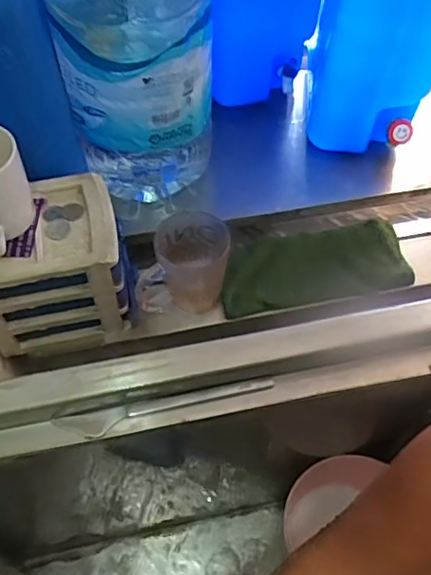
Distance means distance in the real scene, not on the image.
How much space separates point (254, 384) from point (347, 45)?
1.772 ft

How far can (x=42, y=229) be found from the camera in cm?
60.3

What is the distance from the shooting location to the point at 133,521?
0.739m

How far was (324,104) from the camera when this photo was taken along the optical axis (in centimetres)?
82.9

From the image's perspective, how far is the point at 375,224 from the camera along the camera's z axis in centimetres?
78.9

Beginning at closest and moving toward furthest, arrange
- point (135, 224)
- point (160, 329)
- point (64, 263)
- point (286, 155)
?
point (64, 263), point (160, 329), point (135, 224), point (286, 155)

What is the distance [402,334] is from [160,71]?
0.416 metres

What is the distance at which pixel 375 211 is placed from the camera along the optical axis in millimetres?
985

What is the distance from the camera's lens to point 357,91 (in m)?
0.807

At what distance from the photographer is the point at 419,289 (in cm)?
75.7

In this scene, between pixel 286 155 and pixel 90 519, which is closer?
pixel 90 519

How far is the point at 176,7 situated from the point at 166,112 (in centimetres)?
11.9

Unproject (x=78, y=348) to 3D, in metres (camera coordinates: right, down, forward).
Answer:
(-0.179, 0.080, 0.701)

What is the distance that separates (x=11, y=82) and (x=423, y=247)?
1.948 feet

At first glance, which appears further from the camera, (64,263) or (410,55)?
(410,55)

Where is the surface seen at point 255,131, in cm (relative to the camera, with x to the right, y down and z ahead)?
(7.0, -27.5, 95.1)

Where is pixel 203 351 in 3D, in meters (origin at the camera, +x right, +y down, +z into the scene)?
(-0.010, 0.050, 0.413)

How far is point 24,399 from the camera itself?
395 mm

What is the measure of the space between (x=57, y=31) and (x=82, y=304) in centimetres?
30.8

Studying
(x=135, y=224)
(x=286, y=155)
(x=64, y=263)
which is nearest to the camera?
(x=64, y=263)

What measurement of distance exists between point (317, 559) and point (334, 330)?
0.168m

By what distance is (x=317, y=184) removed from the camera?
928 millimetres

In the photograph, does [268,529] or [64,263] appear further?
[268,529]
